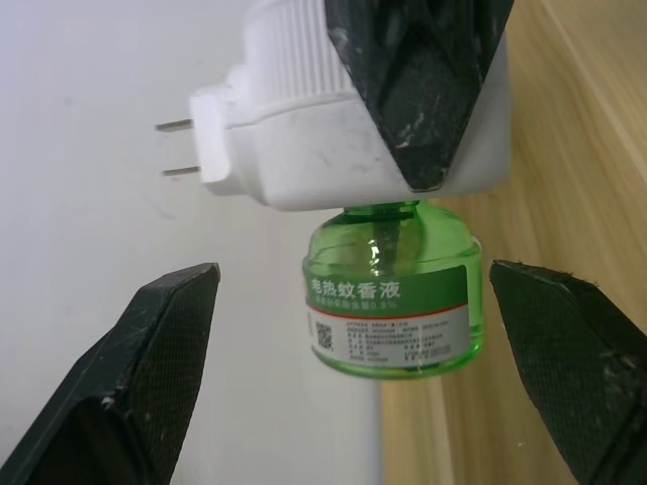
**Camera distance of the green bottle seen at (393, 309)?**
Somewhere near 89 mm.

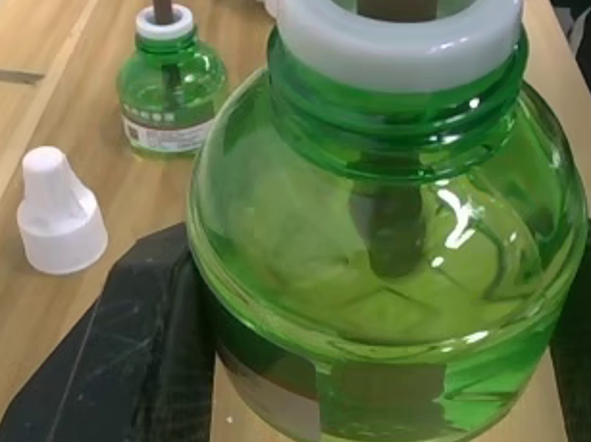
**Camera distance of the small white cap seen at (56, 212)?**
Somewhere near 254 mm.

